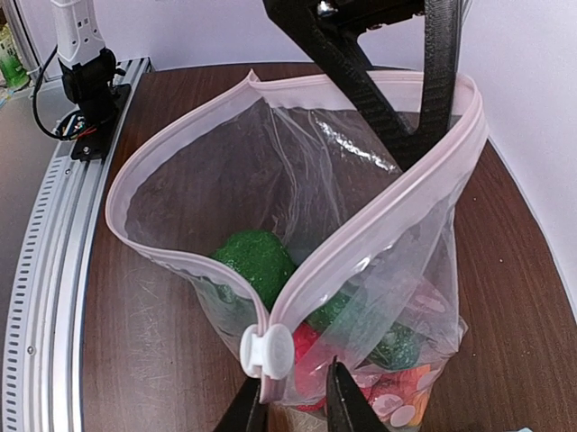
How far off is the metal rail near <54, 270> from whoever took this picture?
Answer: Around 31.0 cm.
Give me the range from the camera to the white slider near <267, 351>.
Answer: Around 7.7 cm.
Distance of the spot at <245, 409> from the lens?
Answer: Around 6.5 cm.
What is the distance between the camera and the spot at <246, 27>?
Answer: Around 55.4 cm.
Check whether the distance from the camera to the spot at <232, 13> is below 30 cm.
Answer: No.
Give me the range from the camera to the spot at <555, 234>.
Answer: Around 40.5 cm.
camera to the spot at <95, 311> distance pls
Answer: Around 29.3 cm.
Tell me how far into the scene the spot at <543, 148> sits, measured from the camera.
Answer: Around 42.3 cm.
